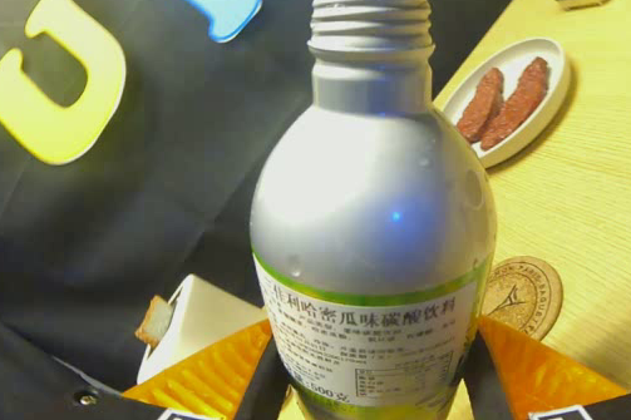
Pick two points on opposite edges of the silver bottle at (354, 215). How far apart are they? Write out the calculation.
True span ≈ 5.9 cm
Edges: (254, 193), (493, 247)
Span in the image = √((493 − 254)² + (247 − 193)²) = 245 px
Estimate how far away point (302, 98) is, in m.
0.697
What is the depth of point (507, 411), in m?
0.079
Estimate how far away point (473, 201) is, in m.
0.092
